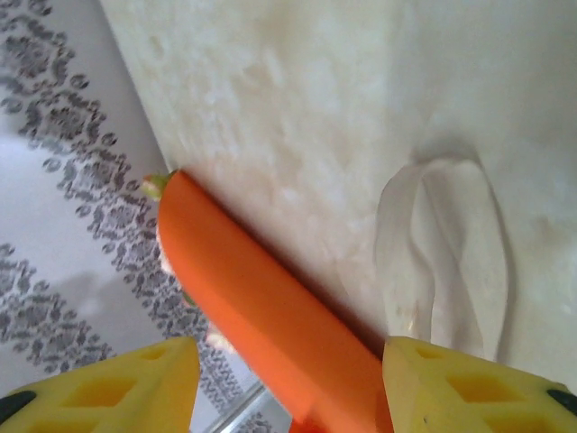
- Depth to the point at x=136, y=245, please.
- The distance between the camera and the point at x=136, y=245 comes out to 43.8 cm.
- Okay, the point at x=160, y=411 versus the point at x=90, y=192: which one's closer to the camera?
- Of the point at x=90, y=192 and the point at x=160, y=411, the one nearer the lens is the point at x=160, y=411.
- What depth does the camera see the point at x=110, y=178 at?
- In camera coordinates, the point at x=110, y=178 has a depth of 37.3 cm.
